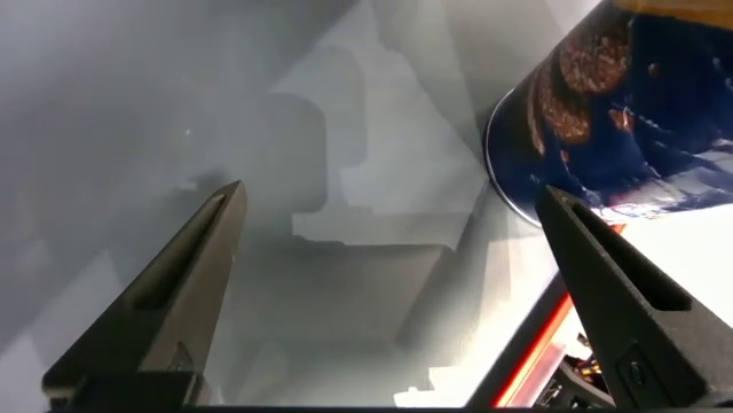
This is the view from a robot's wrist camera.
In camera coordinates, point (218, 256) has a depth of 103 mm.
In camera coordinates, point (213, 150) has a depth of 147 mm.
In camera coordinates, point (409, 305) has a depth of 142 mm.
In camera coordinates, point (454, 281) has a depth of 146 mm.
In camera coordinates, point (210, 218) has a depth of 106 mm.
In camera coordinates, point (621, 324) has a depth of 85 mm.
